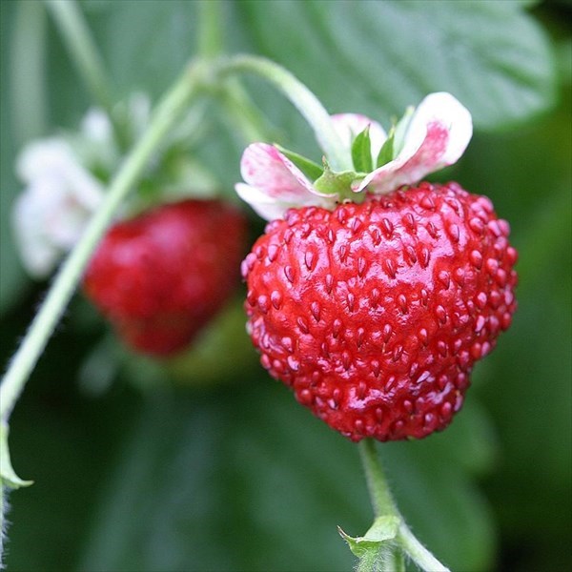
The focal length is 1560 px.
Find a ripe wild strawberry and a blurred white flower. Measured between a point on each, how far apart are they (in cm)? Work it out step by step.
Ripe wild strawberry: pixel (377, 274), depth: about 8.4 cm
Blurred white flower: pixel (51, 203), depth: about 12.1 cm
Difference in the image plane: about 2.4 cm
Depth difference = 12.1 - 8.4 = 3.7 cm
Straight-line distance = sqrt(difference in the image plane^2 + depth difference^2) = sqrt(2.4^2 + 3.7^2) = 4.4 cm
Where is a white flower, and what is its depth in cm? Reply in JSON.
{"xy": [405, 165], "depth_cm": 8.6}
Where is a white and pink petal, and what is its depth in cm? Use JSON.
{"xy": [275, 183], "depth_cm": 8.7}
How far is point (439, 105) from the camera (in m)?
0.086
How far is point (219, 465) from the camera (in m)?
0.149
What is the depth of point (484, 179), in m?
0.151
